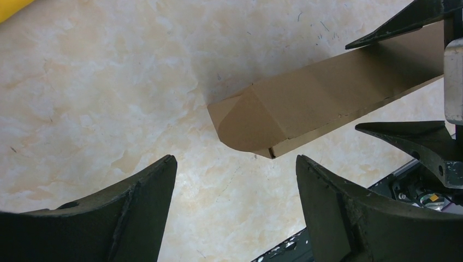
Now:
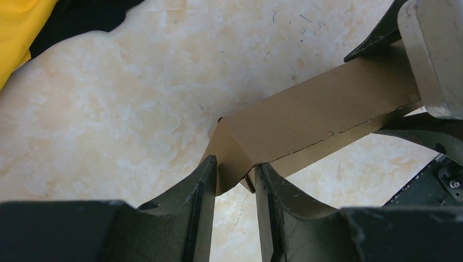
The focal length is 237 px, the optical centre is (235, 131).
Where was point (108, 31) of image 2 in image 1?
out of view
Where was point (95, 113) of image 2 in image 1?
[118, 54]
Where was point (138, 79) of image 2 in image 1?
[168, 34]
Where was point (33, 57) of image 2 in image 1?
out of view
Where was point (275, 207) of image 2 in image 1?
on the gripper
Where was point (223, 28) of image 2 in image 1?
[255, 12]
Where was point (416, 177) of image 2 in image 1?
[376, 185]
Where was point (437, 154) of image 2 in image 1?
[397, 168]
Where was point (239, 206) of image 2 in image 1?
[231, 174]
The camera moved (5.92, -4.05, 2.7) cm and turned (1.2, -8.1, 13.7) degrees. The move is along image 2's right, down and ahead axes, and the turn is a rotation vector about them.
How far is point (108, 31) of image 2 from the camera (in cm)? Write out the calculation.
Match in image 1: out of view, so can't triangulate
Depth ≈ 33.5 cm
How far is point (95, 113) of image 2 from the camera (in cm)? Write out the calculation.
Match in image 1: (118, 54)
Lens distortion: small
Corrected for the turn = (118, 54) rotated by (-1.2, 8.1, -13.7) degrees = (144, 88)
Disparity in x = 144 - 95 = 49 px
Pixels from centre = 144 - 235 = -91 px
Depth = (focal length × move right - pixels from centre × move ahead) / disparity = (237 × 5.92 - (-91) × 2.7) / 49 = (1403.04 - (-245.7)) / 49 = 1648.74 / 49 = 33.6 cm
